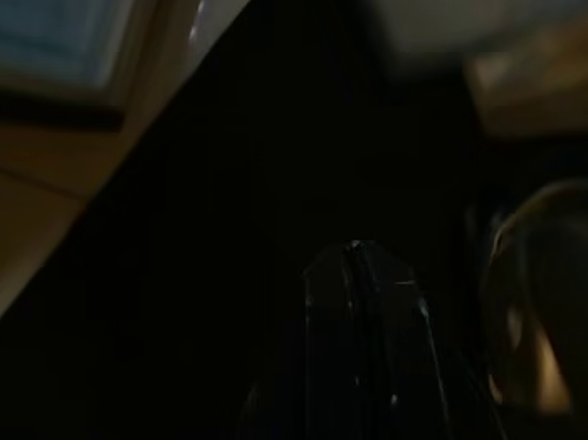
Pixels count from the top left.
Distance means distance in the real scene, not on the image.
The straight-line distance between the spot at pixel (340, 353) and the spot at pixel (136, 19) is 57.9cm.
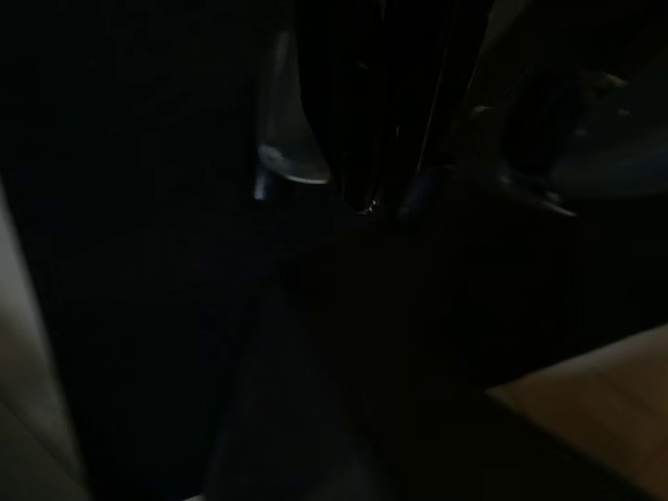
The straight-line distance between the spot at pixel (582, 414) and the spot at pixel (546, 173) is 80.0cm.
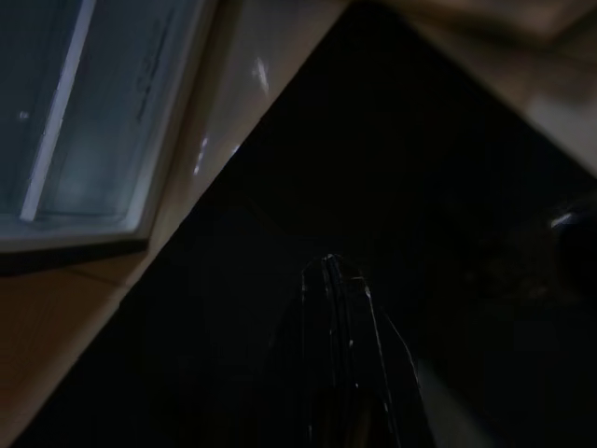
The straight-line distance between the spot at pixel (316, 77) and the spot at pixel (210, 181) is 25.0cm.
